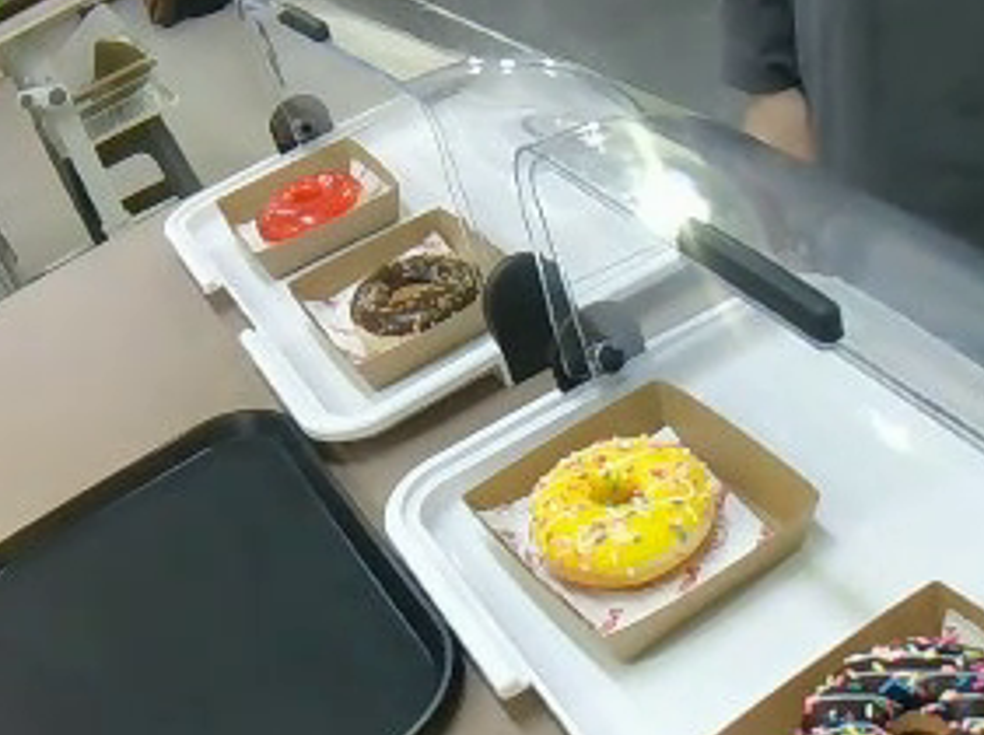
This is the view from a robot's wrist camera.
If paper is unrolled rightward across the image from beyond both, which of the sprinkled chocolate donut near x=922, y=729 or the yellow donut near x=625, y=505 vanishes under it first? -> the yellow donut
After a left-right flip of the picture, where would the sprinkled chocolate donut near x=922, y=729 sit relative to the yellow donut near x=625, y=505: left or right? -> left
